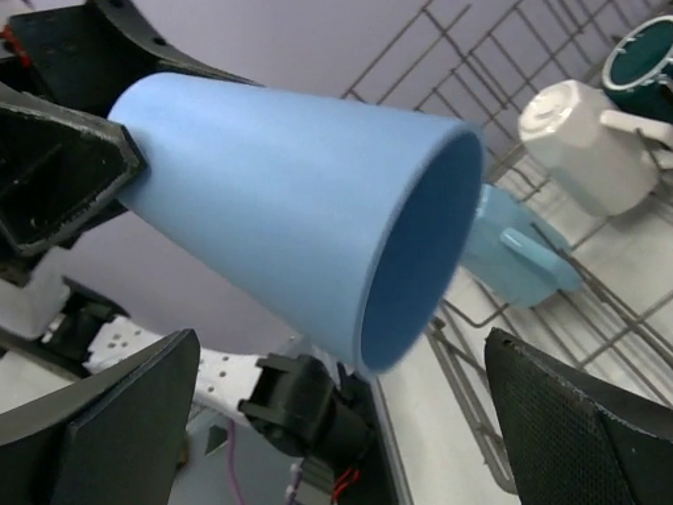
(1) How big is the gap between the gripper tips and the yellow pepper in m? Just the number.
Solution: Not in this picture.
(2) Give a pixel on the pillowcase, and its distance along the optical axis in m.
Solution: Pillowcase not found.
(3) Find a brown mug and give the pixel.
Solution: No brown mug in this image.
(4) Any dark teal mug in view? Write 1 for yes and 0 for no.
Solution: 1
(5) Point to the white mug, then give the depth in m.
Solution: (584, 145), 0.420 metres
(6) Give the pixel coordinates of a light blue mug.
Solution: (511, 251)
